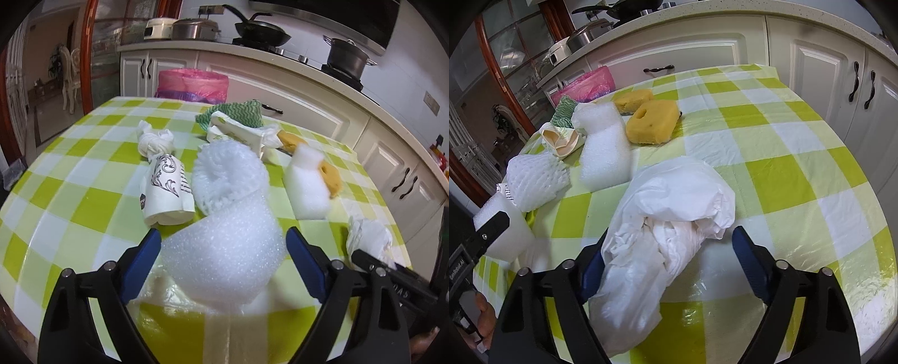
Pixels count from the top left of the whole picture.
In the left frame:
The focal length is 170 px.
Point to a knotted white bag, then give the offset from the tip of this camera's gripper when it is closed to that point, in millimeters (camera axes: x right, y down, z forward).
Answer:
(155, 141), offset (-92, -92, 84)

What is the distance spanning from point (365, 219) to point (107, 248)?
0.995ft

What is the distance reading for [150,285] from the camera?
123mm

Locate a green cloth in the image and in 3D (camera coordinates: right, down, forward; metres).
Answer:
(236, 114), at (0.021, -0.121, 0.279)

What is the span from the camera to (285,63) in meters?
0.449

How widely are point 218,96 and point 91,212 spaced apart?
0.476m

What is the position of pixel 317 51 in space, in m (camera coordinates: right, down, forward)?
(0.586, -0.835, 0.725)

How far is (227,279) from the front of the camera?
0.100 meters

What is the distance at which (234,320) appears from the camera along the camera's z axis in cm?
11.5

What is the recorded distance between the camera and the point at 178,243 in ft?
0.360

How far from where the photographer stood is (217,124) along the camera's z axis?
0.785 ft

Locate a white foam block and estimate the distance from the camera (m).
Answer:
(225,252), 0.102 m

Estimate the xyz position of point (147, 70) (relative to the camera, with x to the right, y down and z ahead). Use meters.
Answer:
(-0.438, -0.657, 0.770)

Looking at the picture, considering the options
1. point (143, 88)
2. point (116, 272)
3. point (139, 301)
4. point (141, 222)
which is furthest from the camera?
point (143, 88)

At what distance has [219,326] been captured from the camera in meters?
0.109

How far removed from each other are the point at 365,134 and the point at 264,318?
0.638 metres

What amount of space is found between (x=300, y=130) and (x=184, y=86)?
35.9cm

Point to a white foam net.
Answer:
(227, 177)

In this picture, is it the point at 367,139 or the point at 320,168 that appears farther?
the point at 367,139

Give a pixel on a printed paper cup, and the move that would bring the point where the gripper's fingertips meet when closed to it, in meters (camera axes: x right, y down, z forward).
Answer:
[167, 191], offset (-0.045, -0.030, 0.004)

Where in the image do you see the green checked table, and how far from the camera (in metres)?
[84,173], 0.192 metres

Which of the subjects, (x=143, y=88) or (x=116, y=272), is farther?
(x=143, y=88)

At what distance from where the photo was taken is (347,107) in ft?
1.422
